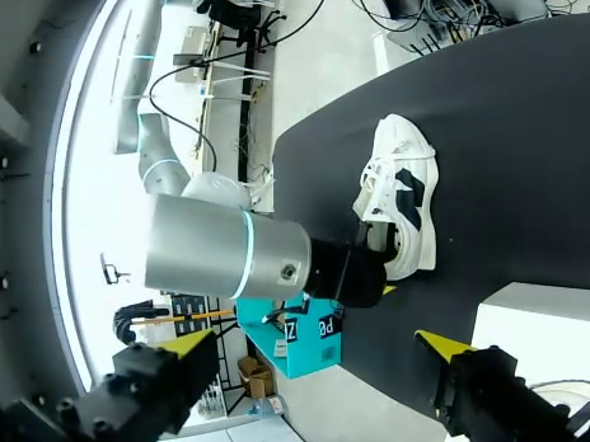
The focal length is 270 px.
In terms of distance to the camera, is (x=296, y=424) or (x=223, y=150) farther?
(x=223, y=150)

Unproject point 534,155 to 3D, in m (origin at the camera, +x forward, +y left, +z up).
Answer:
(0.247, -0.322, 0.098)

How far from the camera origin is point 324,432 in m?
2.04

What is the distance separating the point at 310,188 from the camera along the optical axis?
0.75 meters

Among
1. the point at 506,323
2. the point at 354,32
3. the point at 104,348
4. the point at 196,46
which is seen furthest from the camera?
the point at 196,46

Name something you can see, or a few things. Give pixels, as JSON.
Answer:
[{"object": "box", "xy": [586, 324]}]

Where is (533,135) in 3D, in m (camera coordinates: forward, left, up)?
(0.244, -0.322, 0.128)

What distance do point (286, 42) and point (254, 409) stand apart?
4.43 metres

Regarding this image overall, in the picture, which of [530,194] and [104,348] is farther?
[104,348]

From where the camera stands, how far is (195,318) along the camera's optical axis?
2572 millimetres

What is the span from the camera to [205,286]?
0.24 meters

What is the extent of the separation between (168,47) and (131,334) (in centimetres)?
369.2

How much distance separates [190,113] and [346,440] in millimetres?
4087

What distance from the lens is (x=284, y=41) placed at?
2667 millimetres

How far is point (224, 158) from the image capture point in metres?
3.49

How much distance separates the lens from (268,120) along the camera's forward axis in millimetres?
2961

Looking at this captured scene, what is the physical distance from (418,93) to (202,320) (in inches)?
119.14

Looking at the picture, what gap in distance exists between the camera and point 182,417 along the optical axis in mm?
68
